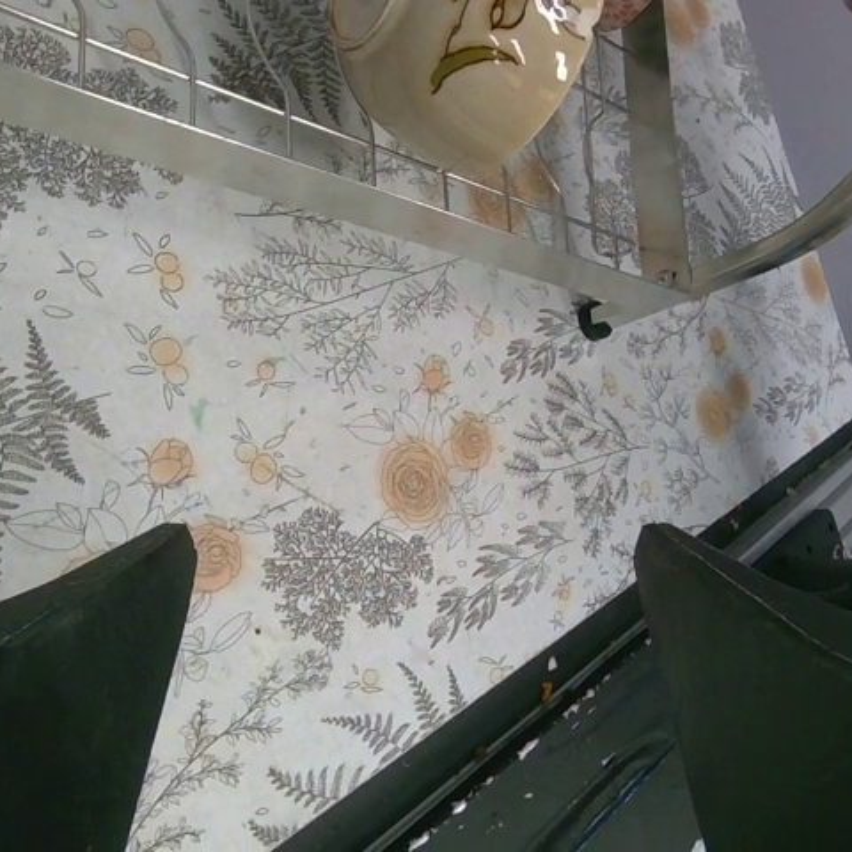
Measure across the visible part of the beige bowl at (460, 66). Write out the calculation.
Physical span ≈ 8.3 cm
Edges: (352, 87), (568, 87)
Span in the image = 568 - 352 = 216 px
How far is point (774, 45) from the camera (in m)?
0.67
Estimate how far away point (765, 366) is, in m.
0.57
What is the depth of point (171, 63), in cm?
32.1
